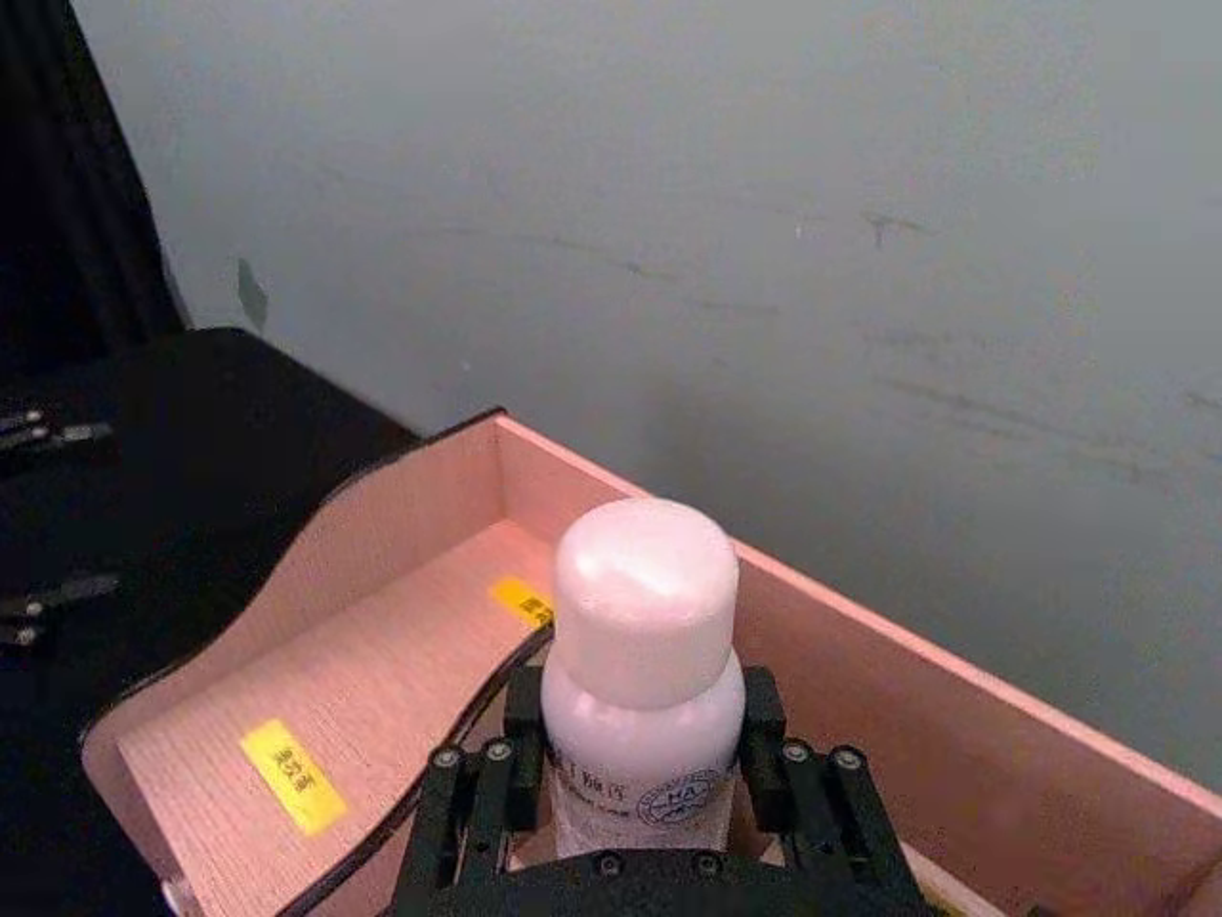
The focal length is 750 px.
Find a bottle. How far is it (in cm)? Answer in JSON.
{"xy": [642, 673], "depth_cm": 12.8}
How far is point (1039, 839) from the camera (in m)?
0.21
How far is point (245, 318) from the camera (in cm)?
75.3
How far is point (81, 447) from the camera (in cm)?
31.7
